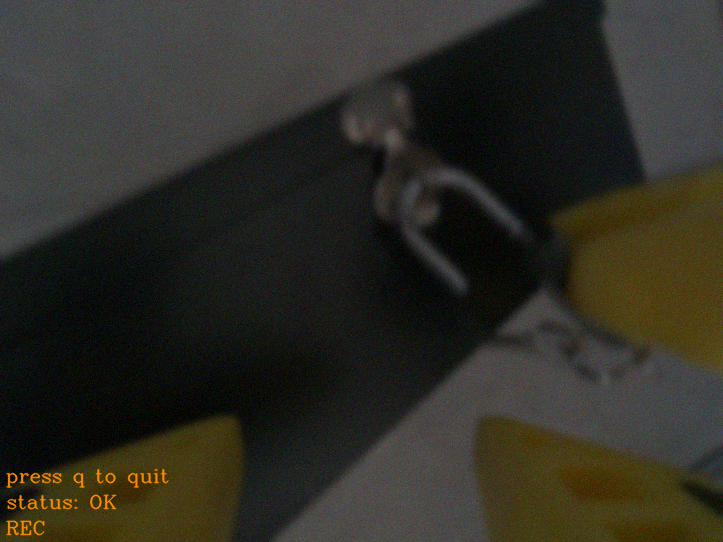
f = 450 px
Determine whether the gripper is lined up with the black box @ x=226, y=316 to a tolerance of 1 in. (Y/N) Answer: N
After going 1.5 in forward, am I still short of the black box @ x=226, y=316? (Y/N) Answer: N
